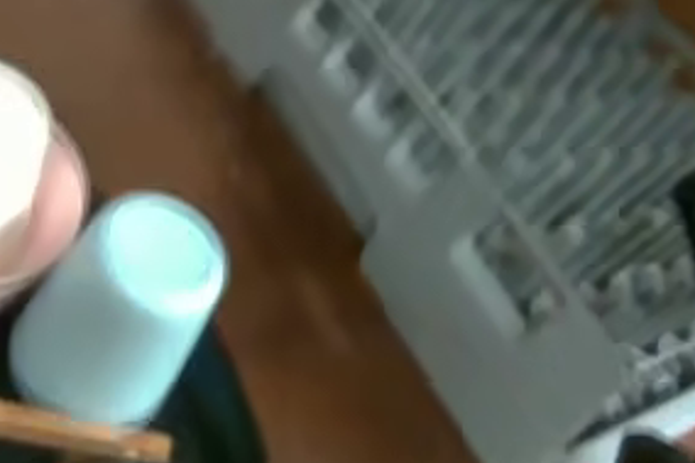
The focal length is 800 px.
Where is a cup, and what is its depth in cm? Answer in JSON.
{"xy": [116, 317], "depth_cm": 29.9}
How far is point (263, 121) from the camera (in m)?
0.56
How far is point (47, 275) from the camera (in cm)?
33.2
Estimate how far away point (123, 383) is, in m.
0.32
